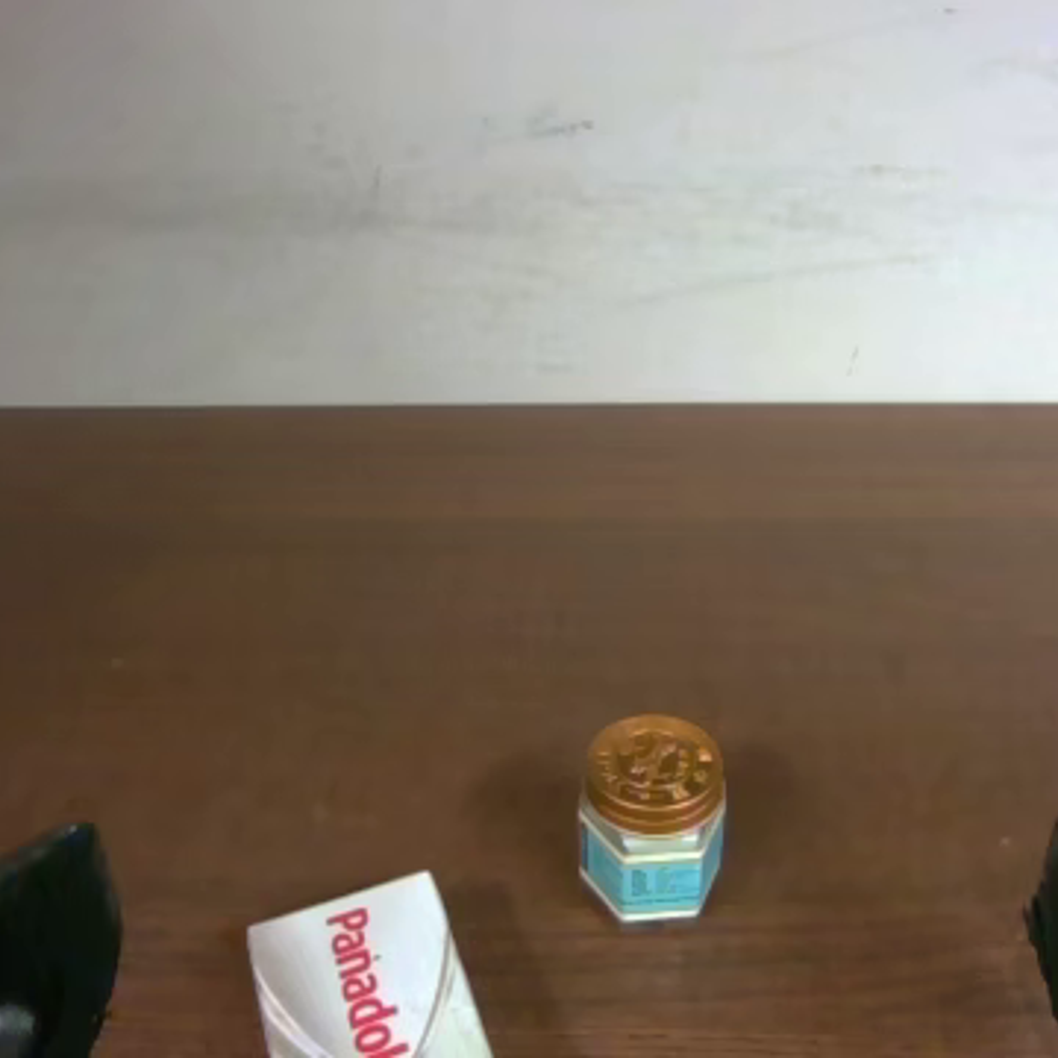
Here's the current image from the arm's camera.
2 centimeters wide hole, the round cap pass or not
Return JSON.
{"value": false}
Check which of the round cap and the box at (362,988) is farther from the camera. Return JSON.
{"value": "round cap"}
